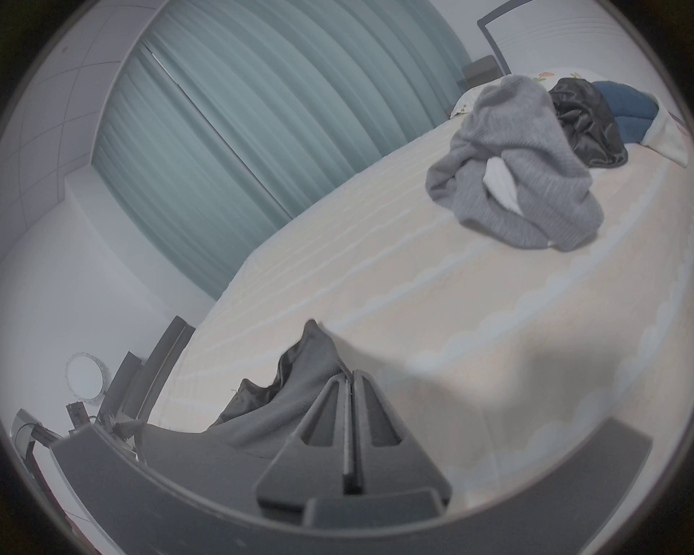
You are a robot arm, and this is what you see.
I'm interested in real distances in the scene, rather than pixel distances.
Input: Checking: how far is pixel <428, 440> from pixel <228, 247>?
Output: About 186.1 cm apart.
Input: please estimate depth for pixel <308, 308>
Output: It's 27.1 cm away.
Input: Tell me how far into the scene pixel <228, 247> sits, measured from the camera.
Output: About 152.0 cm from the camera.
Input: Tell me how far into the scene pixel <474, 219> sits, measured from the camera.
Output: I'd estimate 14.9 cm.
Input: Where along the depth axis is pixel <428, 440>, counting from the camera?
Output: Close to 8.3 cm.
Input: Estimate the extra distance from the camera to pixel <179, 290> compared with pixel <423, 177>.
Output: I'd say 132.5 cm.
